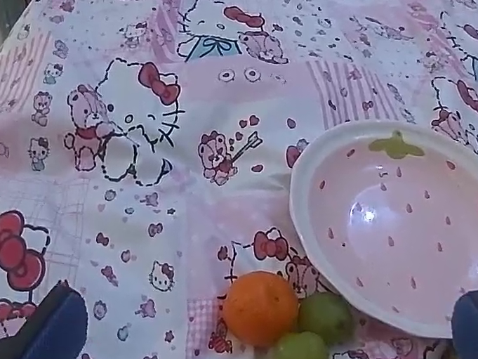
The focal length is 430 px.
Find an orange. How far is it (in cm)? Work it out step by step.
Location: (259, 308)
Edge pixels: (227, 292), (294, 325)
Apparent span = √((294 − 227)² + (325 − 292)²) = 75 px
Actual span ≈ 4.2 cm
Depth = focal length × actual span / apparent span = 430 × 4.2 / 75 = 24.1 cm
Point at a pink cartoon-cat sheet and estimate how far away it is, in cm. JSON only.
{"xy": [138, 125], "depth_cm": 32.5}
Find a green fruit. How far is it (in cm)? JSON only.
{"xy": [298, 353], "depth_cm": 21.2}
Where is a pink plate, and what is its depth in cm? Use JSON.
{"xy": [399, 213], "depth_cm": 33.0}
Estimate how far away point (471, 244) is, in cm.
31.5
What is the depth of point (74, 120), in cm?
28.7
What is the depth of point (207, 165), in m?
0.332
